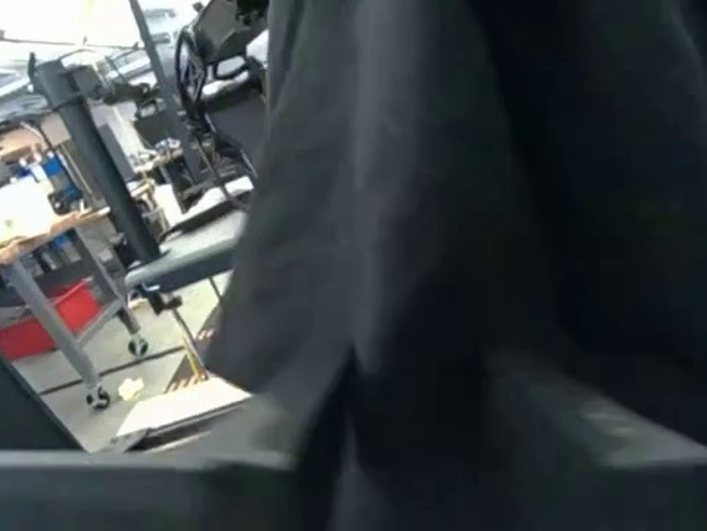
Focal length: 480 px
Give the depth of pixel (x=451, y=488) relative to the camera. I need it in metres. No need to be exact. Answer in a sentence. Pixel (x=451, y=488) sits about 0.10m away.
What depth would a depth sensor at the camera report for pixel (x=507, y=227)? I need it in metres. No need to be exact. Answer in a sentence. Its depth is about 0.10m.
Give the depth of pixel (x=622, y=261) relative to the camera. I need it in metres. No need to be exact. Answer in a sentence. I'd say 0.11m.
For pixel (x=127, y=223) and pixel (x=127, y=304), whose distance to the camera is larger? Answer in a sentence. I think pixel (x=127, y=304).
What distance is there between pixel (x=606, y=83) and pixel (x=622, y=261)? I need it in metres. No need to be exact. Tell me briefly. About 0.04m.
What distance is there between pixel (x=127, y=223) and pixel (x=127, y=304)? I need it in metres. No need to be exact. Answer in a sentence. My estimate is 2.66m.
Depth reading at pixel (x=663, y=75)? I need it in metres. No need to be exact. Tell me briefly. Somewhere near 0.11m.
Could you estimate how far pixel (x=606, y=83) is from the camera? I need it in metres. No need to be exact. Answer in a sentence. I'd estimate 0.11m.
